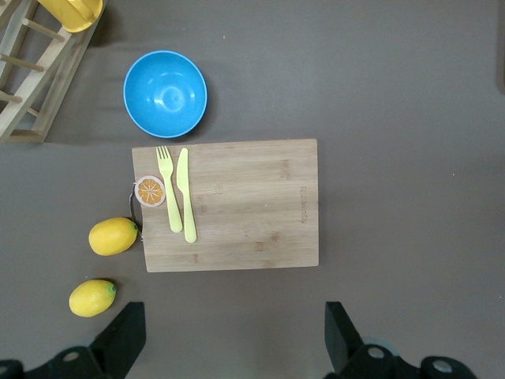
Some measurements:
(1) Going 900 mm along the direction the fingers point: short of the cutting board at x=255, y=189 still? Answer in JSON.
Solution: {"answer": false}
(2) Going 920 mm along the direction the fingers point: short of the orange-slice disc at x=150, y=189 still? Answer in JSON.
Solution: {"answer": false}
(3) Going 240 mm along the direction the fingers point: short of the yellow plastic fork at x=166, y=165 still? Answer in JSON.
Solution: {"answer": true}
(4) Going 600 mm along the direction the fingers point: short of the yellow plastic knife at x=183, y=175 still? Answer in JSON.
Solution: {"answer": false}
(5) you need to point at the yellow plastic knife at x=183, y=175 - up or down in your camera picture? Answer in JSON.
Solution: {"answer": "up"}
